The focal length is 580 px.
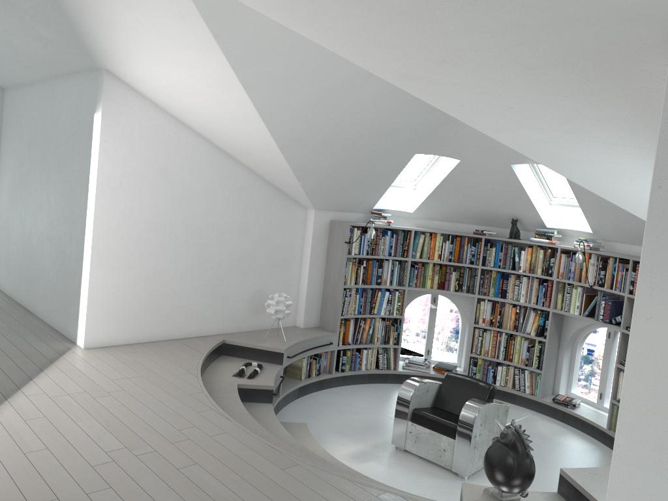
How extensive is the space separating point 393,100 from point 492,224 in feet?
10.1

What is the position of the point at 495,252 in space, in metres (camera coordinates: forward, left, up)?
(7.41, -2.07, -0.24)

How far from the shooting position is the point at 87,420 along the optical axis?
3918mm

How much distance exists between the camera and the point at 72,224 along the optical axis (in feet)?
18.9

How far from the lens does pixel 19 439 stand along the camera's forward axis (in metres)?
3.56

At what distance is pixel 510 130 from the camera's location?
341cm

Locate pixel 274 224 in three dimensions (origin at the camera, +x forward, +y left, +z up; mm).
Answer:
(6827, 697, 107)

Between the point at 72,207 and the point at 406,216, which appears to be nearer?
the point at 72,207

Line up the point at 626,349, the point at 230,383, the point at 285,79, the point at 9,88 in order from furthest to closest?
the point at 9,88 > the point at 626,349 > the point at 230,383 > the point at 285,79

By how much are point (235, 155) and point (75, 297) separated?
214 cm

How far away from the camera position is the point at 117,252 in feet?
18.2

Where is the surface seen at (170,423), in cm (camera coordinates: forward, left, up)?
(402, 114, -132)

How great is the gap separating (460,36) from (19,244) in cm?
617

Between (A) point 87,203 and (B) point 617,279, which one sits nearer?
(A) point 87,203

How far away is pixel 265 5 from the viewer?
320cm

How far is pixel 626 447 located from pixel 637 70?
1.58 metres

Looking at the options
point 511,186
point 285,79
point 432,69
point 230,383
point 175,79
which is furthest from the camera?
point 511,186

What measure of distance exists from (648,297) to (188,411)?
10.6 ft

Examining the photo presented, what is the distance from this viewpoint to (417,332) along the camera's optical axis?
23908 millimetres

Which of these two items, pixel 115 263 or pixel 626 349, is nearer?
pixel 115 263

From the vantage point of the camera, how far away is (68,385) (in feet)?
14.8

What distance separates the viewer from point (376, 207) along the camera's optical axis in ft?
24.5

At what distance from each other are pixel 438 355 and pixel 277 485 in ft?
72.1
